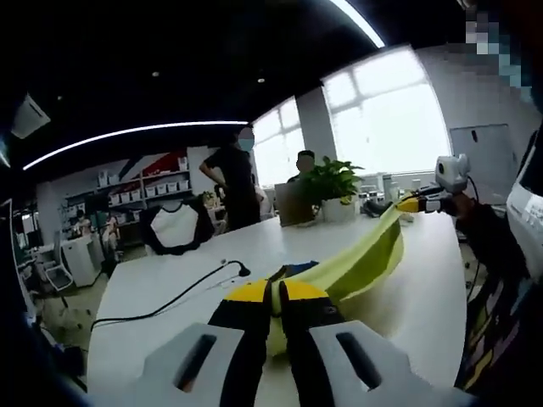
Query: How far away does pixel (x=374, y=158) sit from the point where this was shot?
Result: 2.21 meters
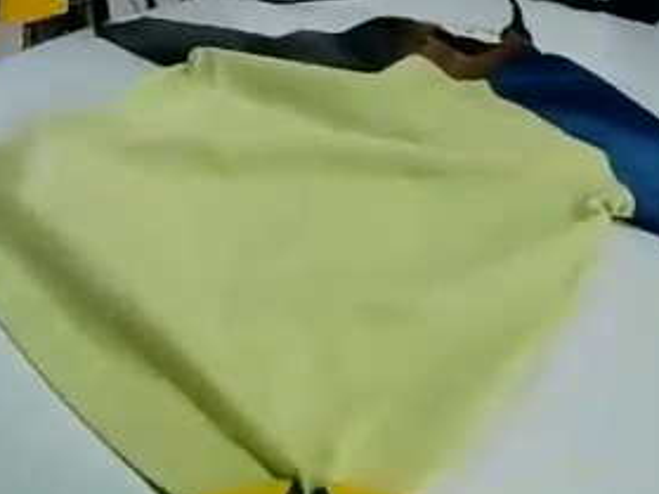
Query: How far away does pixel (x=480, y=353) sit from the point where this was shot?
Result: 0.16 meters
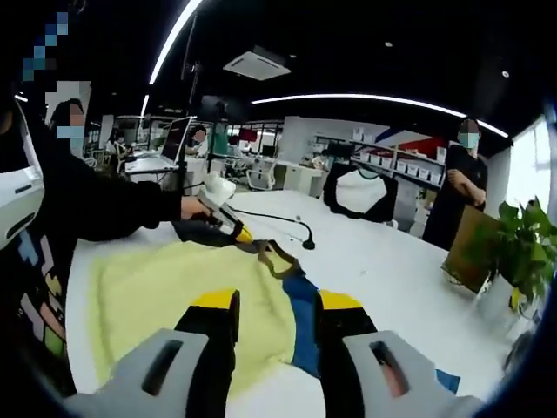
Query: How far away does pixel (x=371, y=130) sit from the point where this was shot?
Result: 4.54 meters
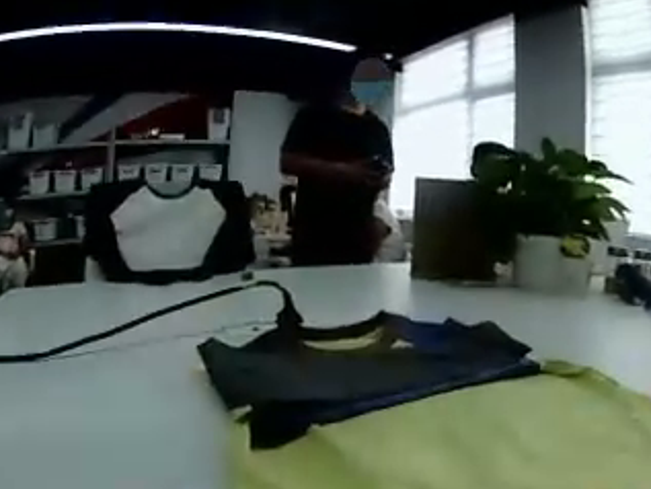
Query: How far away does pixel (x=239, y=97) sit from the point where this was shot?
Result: 5.19 meters
